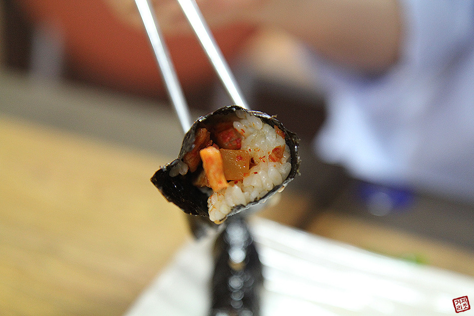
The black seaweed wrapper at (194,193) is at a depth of 6.7 in.
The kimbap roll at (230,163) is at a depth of 6.6 in.
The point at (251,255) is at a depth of 8.7 in.
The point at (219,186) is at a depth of 6.5 in.
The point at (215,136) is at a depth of 6.6 in.
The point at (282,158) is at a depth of 6.6 in.
